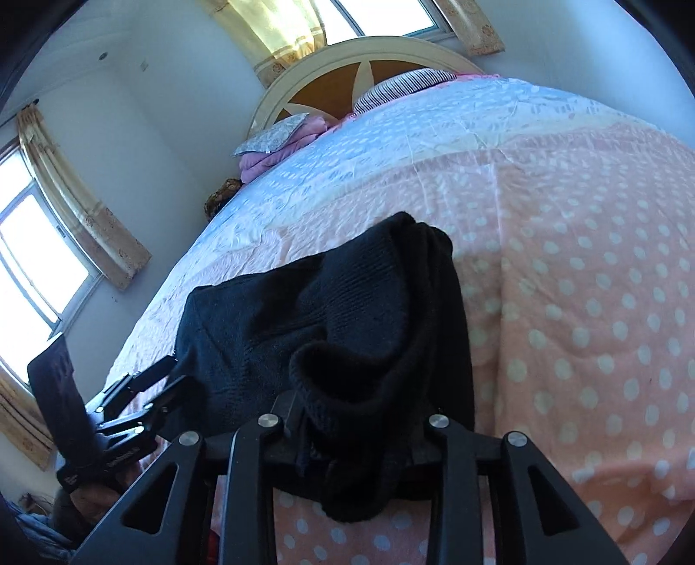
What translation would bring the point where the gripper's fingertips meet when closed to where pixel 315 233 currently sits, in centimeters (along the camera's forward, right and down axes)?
(19.8, -4.6, -11.9)

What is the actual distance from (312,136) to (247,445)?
1.47m

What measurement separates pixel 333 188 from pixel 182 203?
189.5 cm

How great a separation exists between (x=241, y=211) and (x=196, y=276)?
315mm

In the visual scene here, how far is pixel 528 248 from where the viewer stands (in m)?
0.13

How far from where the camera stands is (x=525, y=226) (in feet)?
0.47

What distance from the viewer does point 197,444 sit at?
60mm

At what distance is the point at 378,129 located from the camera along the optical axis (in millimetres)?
650

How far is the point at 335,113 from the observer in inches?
56.16

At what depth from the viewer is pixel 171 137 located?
5.127ft

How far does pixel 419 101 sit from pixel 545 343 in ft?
3.36

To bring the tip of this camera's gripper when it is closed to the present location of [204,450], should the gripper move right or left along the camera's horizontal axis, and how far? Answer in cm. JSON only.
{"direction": "left", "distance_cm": 4.5}

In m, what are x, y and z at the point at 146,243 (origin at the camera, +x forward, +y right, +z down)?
(1.421, -1.420, -0.389)

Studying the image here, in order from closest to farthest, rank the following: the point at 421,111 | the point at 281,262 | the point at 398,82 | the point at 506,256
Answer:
1. the point at 506,256
2. the point at 281,262
3. the point at 421,111
4. the point at 398,82

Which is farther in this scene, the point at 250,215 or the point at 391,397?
the point at 250,215

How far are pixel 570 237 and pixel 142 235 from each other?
2.07 meters

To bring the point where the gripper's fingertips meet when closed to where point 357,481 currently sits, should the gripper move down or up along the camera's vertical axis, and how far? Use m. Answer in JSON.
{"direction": "down", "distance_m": 0.026}

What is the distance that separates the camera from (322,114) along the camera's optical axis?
143.8cm

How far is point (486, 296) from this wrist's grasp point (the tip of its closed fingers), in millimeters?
82

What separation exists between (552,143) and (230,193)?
73.80 inches

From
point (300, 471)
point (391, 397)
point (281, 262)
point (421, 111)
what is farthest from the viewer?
point (421, 111)

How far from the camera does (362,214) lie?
11.51 inches

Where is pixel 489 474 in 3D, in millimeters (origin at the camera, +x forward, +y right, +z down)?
(59, 42, 53)

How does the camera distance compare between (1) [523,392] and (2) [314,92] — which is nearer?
(1) [523,392]

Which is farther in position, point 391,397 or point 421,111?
point 421,111

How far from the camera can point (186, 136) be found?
1.57 meters

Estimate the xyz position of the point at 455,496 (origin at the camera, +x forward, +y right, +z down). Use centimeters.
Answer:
(4.5, 2.4, 4.5)
